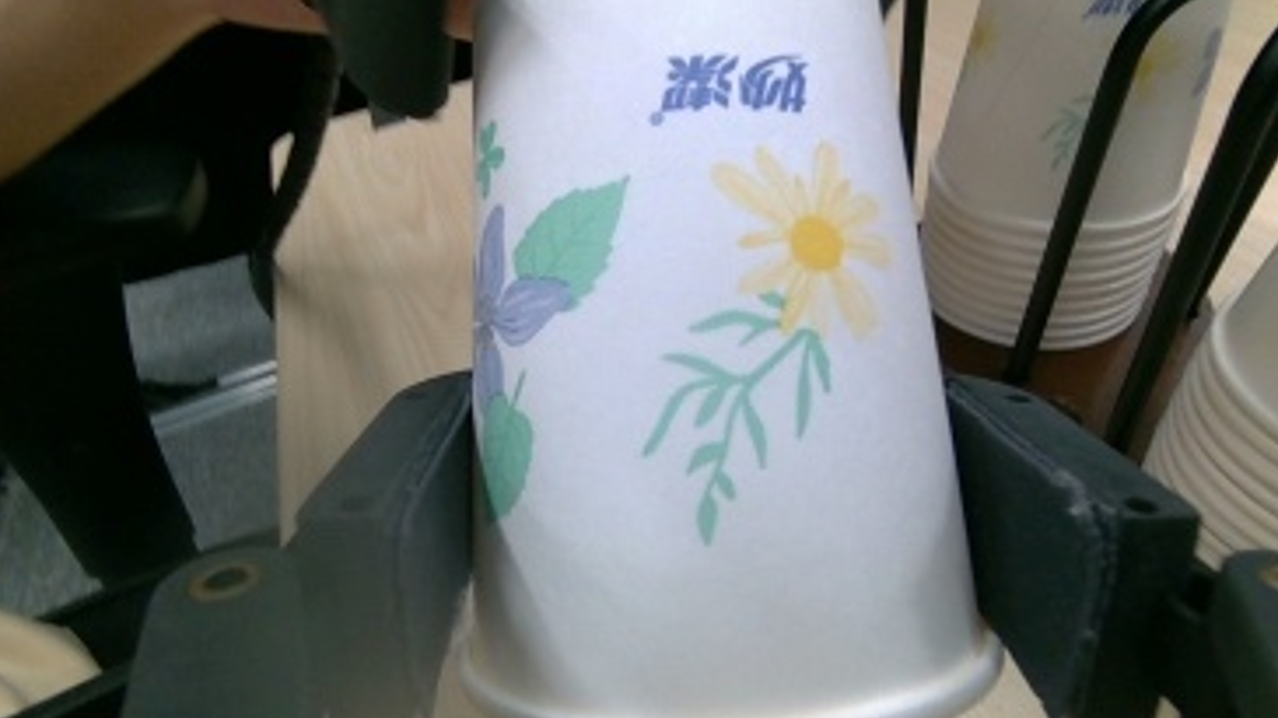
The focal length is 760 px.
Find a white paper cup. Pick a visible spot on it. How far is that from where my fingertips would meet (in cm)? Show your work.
Where the fingertips would meet: pixel (699, 422), depth ≈ 11.2 cm
White paper cup: pixel (726, 597), depth ≈ 6.2 cm
Ahead = object depth − fingertip depth = 6.2 − 11.2 = -5.0 cm
Right of the fingertips ≈ -0.2 cm
Down from the fingertips ≈ 1.1 cm
Straight-line distance = √(ahead² + right² + down²) = √((-5.0)² + (-0.2)² + 1.1²) = 5.1 cm
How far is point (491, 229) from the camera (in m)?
0.075
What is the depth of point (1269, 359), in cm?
15.1
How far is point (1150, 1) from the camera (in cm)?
16.0
